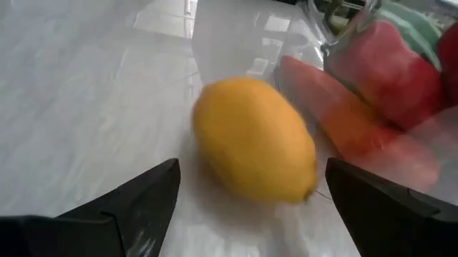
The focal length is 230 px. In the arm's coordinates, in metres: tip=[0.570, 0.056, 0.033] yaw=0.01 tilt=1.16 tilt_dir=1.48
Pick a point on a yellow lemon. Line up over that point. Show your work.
Yellow lemon: pixel (254, 139)
Where the gripper would land: (252, 169)
Gap right in the image ≈ -0.001 m
Gap up in the image ≈ 0.010 m
Image right, in the arm's axes = (cos(yaw), sin(yaw)) = (cos(0.01), sin(0.01)) = (1.000, 0.010)
Image up, in the arm's axes = (-sin(yaw), cos(yaw)) = (-0.010, 1.000)
Move = gap right * image right + gap up * image up = -0.001 * (1.000, 0.010) + 0.010 * (-0.010, 1.000) = (-0.001, 0.010) m
Target = tip + move = (0.570, 0.056) + (-0.001, 0.010) = (0.569, 0.066) m
Length of the move = sqrt((-0.001)^2 + 0.010^2) = 0.010 m
Lined up before moving (within 0.02 m)? 0.010 < 0.02, so yes
